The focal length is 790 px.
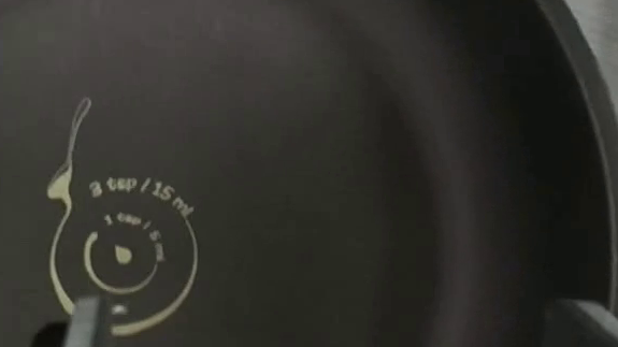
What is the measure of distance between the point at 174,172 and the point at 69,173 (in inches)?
1.66

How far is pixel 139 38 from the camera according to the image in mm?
309

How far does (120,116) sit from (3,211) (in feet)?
0.196

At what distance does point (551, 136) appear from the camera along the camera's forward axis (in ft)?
0.865

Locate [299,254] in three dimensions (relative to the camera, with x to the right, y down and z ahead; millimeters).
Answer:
(-4, 30, 293)

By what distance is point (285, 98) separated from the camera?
30.4 centimetres

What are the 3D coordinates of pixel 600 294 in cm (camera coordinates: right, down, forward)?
(8.3, 3.6, 24.3)

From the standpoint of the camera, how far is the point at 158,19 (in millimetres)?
310

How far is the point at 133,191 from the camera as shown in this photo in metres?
0.298

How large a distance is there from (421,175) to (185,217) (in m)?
0.088

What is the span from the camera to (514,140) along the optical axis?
0.913 ft

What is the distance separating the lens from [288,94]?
0.304m

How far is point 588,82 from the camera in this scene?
0.249 m

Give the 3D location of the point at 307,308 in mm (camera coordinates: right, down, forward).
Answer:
(-1, 50, 290)

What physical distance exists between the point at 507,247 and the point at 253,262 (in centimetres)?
8.8

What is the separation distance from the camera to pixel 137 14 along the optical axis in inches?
12.21

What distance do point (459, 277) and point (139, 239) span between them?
11.7 centimetres

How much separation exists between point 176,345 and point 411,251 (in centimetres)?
9.2
